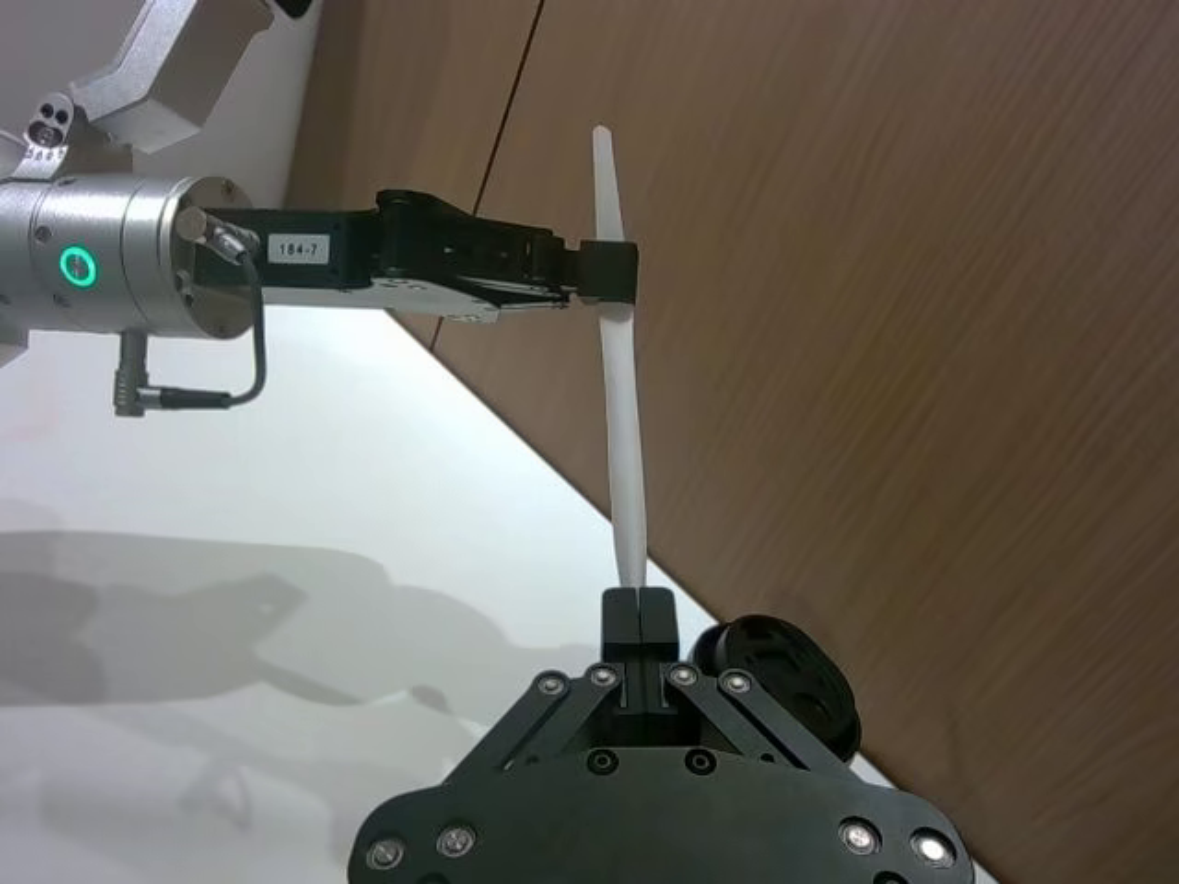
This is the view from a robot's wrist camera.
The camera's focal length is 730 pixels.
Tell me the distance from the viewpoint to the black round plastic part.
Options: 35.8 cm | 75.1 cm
35.8 cm
